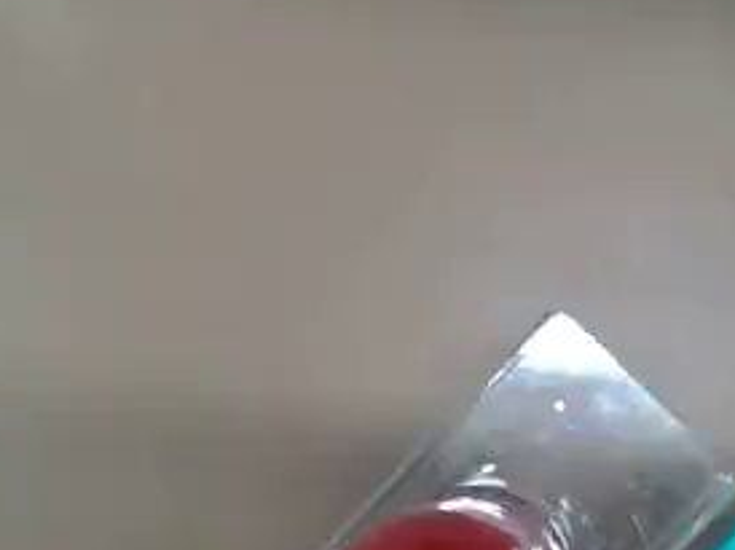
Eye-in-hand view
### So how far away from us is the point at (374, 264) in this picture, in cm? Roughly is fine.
48 centimeters

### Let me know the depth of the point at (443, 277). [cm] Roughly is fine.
47 centimeters

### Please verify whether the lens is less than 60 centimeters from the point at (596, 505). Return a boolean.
True

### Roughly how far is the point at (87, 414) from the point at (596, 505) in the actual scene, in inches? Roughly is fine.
11 inches

